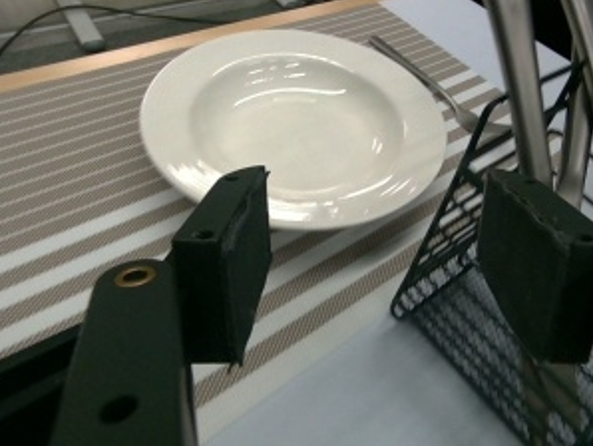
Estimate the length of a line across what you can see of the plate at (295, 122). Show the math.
Actual span ≈ 20.5 cm
Edges: (140, 130), (446, 130)
Span in pixels = 446 - 140 = 306 px
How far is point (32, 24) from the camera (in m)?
1.41
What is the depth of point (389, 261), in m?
0.28
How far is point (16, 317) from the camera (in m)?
0.22
